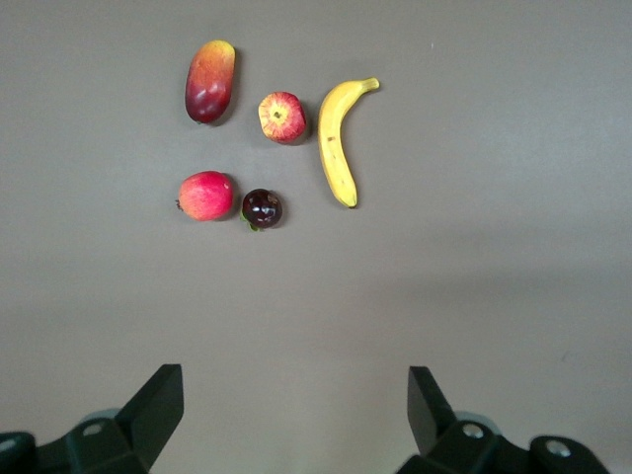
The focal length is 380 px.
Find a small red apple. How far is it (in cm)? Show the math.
Position in the image: (281, 116)
Edge pixels: (277, 92), (287, 143)
Apparent span = sqrt((287 - 277)^2 + (143 - 92)^2) = 52 px
Actual span ≈ 7.0 cm
Depth = focal length * actual span / apparent span = 380 * 7.0 / 52 = 51.2 cm
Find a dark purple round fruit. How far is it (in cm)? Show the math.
Position in the image: (262, 209)
Edge pixels: (242, 208), (281, 208)
Apparent span = 281 - 242 = 39 px
Actual span ≈ 5.9 cm
Depth = focal length * actual span / apparent span = 380 * 5.9 / 39 = 57.5 cm
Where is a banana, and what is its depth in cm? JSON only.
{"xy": [346, 94], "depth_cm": 55.2}
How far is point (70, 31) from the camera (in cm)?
60.3
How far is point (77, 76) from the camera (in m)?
0.61
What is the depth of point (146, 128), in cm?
61.4
